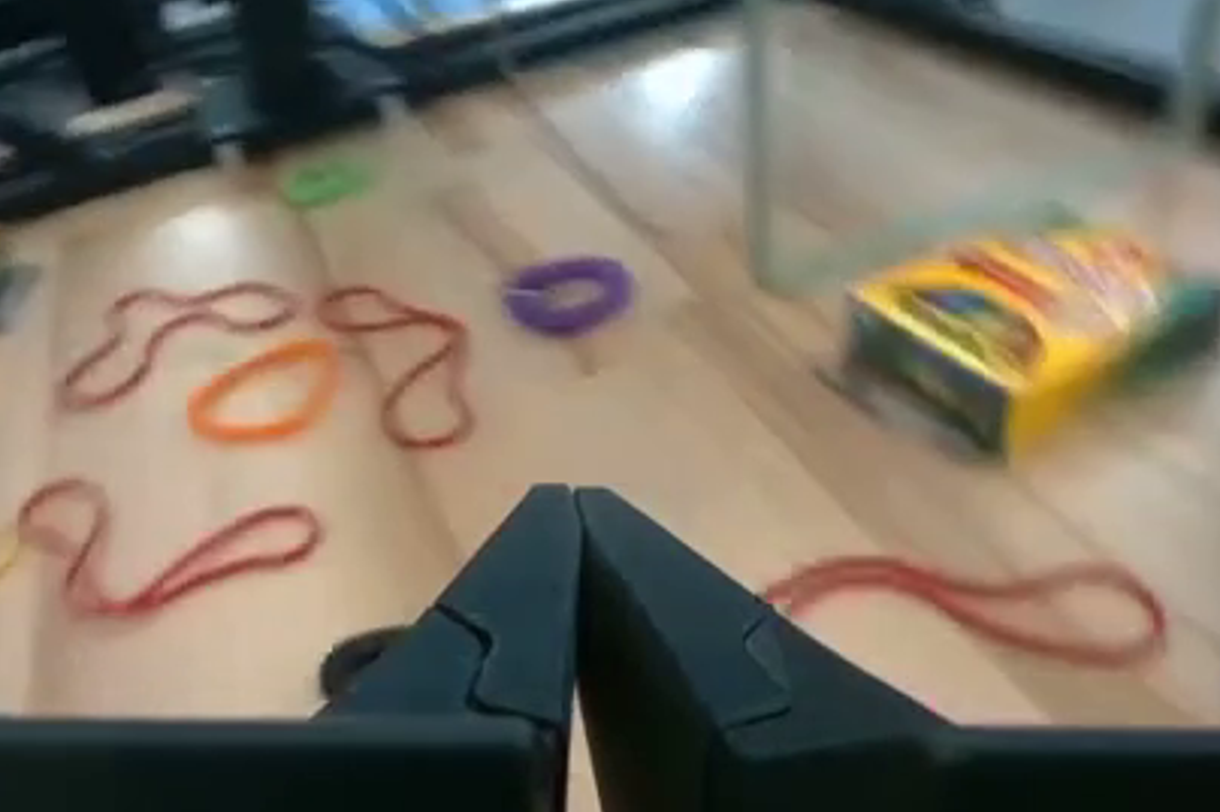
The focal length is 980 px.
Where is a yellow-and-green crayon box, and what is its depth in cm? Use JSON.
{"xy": [1049, 315], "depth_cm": 31.8}
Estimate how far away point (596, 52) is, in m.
0.67
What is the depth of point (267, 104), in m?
0.62
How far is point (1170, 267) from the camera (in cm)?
32.5
